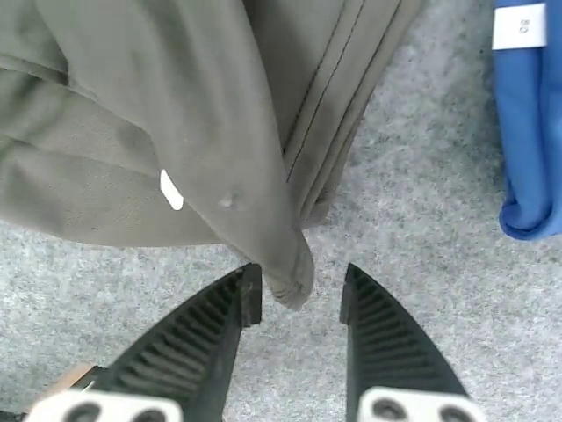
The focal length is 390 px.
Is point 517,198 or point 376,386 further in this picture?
point 517,198

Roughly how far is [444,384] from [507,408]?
0.205 metres

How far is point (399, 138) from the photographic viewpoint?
17.7cm

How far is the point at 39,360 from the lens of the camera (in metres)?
0.223

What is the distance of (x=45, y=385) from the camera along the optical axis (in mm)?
230

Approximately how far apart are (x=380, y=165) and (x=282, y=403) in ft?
0.502

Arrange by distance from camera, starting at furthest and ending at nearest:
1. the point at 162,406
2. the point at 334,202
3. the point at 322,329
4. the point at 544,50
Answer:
the point at 322,329
the point at 334,202
the point at 544,50
the point at 162,406

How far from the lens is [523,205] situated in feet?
0.515

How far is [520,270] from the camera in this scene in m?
0.203

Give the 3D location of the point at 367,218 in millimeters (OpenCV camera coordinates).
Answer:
(38, 3, 191)

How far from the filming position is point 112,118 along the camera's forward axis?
158 mm

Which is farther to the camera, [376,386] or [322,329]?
[322,329]

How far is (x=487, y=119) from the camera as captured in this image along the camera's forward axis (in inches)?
6.85

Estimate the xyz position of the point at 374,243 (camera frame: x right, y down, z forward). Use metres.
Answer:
(0.042, 0.016, 0.196)

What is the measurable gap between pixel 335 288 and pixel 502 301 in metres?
0.089

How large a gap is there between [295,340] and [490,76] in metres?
0.160

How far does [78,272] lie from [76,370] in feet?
0.217

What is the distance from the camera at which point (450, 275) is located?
20.4 cm

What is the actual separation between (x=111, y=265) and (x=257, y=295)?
10.7 cm

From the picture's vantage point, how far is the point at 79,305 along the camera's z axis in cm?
20.8

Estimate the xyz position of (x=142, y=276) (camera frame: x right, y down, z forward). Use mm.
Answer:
(-74, 33, 202)

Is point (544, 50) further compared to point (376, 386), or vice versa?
point (544, 50)

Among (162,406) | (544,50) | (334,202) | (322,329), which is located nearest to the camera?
(162,406)
